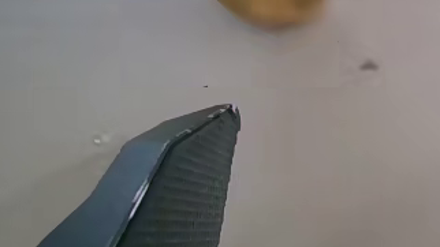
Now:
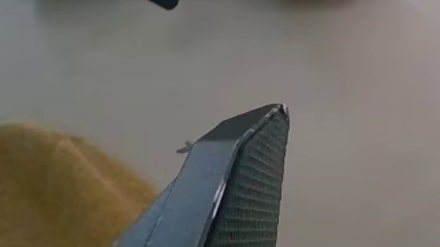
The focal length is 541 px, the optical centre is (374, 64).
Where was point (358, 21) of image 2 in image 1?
out of view
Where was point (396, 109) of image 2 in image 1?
out of view
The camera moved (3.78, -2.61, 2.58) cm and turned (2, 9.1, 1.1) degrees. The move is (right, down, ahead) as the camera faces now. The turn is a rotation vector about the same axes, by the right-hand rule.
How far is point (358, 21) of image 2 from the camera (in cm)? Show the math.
Same point in image 1: out of view, so can't triangulate
Estimated depth ≈ 32.6 cm
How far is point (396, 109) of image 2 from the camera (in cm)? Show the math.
Same point in image 1: out of view, so can't triangulate
Estimated depth ≈ 27.9 cm
